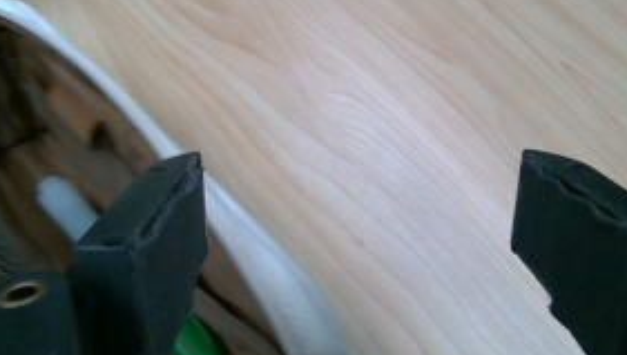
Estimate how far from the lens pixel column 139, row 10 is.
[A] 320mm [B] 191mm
A
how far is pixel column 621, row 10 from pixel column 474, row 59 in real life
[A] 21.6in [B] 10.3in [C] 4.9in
C
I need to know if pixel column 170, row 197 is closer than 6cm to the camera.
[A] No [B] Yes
A
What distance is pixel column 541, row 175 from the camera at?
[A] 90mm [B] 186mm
A
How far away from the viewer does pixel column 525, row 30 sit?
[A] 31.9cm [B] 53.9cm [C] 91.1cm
A
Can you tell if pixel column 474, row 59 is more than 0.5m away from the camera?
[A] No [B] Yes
A
